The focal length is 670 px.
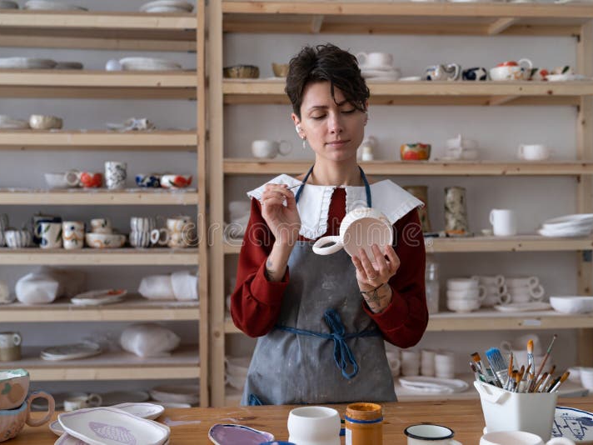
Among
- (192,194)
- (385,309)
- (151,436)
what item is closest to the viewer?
(151,436)

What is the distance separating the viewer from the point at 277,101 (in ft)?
10.5

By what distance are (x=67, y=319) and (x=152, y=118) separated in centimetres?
102

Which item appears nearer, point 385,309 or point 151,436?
point 151,436

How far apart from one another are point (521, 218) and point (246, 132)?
144cm

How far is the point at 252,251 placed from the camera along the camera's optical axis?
161 cm

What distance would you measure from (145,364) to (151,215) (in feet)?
2.45

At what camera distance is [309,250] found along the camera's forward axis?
1635 millimetres

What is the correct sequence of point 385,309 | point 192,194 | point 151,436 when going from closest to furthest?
point 151,436
point 385,309
point 192,194

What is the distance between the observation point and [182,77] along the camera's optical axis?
2854 mm

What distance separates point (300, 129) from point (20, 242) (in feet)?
5.77

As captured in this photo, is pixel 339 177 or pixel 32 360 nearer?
pixel 339 177

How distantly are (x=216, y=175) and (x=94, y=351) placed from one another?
0.95 m

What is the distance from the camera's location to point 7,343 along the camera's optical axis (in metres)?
2.87

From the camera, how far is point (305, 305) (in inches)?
62.6

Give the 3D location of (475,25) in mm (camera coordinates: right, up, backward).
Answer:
(868, 957, -3225)

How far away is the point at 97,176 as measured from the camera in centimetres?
289

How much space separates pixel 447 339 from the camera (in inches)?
130

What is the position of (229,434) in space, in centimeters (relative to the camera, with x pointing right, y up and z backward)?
(-12, -38, -120)

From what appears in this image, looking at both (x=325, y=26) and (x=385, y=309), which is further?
(x=325, y=26)

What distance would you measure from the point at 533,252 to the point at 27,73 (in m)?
2.51

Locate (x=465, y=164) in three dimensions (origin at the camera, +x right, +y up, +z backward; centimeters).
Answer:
(75, 25, -292)

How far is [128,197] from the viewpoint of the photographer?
9.33ft
